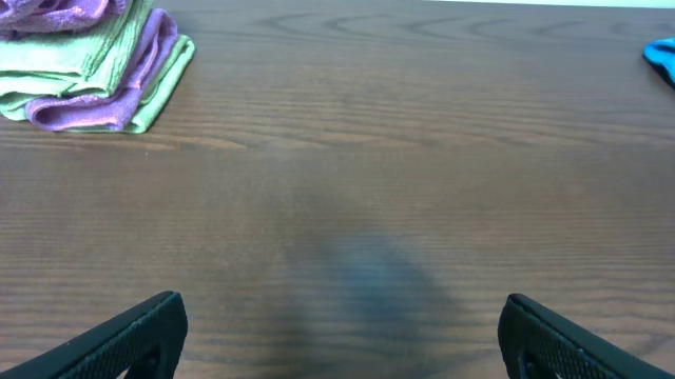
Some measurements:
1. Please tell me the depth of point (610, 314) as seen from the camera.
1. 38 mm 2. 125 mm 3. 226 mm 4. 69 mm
3
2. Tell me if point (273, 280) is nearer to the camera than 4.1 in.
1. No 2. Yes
1
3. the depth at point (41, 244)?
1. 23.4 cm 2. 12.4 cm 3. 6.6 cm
1
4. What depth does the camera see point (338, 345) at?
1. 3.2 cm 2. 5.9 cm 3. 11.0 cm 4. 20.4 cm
4
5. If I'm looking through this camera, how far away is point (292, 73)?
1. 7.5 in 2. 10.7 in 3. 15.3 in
3
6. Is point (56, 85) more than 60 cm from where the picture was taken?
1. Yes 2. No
2
